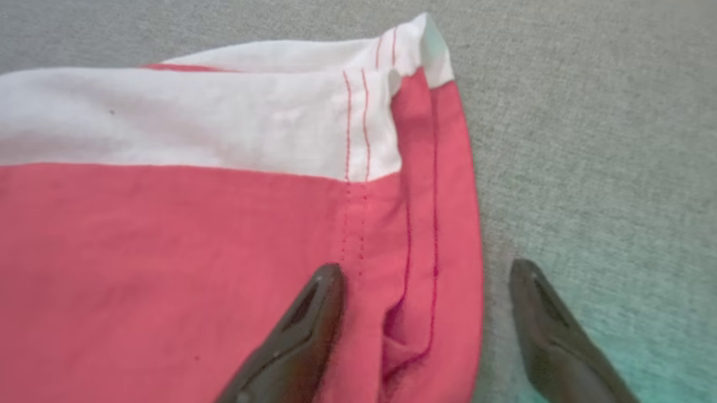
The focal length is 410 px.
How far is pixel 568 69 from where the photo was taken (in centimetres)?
13.0

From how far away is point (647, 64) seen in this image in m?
0.13

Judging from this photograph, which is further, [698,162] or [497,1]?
[497,1]

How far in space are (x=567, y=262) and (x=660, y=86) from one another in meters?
0.07

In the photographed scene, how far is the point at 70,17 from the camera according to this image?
20.3 centimetres

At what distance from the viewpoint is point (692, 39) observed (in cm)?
13.0

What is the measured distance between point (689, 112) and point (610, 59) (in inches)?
1.21

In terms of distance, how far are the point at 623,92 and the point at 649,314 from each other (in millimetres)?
71

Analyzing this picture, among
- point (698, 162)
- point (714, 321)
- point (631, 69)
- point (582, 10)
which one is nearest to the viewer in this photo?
point (714, 321)

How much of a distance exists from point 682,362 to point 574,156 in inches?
2.33

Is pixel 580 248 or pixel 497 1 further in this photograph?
pixel 497 1

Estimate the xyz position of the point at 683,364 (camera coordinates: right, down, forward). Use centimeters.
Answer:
(7.1, 3.6, 7.8)

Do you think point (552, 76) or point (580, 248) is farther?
point (552, 76)

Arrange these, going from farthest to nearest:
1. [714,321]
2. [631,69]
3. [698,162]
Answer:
[631,69], [698,162], [714,321]

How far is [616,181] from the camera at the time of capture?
0.343ft

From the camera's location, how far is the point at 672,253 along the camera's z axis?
0.09 m

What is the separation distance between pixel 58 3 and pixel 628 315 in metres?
0.26

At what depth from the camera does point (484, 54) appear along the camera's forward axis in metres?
0.14

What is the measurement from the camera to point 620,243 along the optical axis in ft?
0.31

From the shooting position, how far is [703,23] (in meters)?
0.13

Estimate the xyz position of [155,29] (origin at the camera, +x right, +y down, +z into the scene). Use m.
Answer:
(-0.079, -0.068, 0.183)

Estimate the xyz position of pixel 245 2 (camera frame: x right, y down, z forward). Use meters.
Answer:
(-0.044, -0.079, 0.180)
